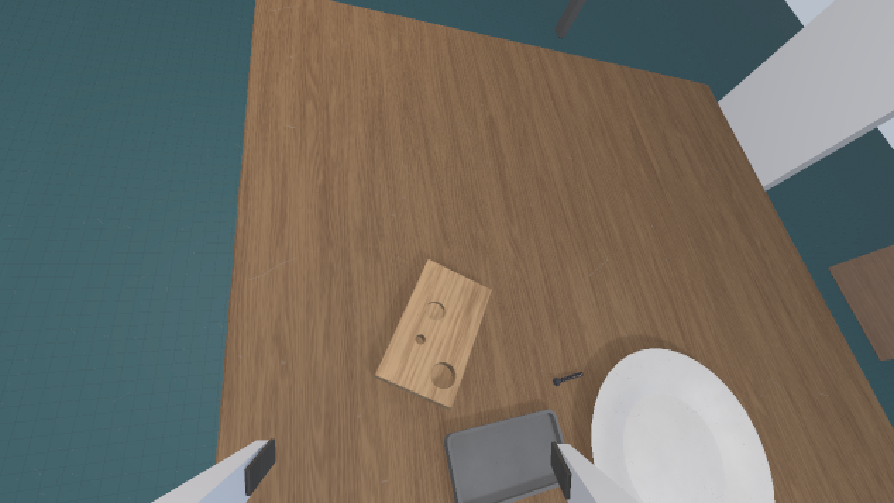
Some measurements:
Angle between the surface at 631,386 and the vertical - 72 degrees
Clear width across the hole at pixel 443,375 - 26 mm
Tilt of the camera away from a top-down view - 32 degrees
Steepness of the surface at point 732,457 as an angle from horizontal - 18 degrees
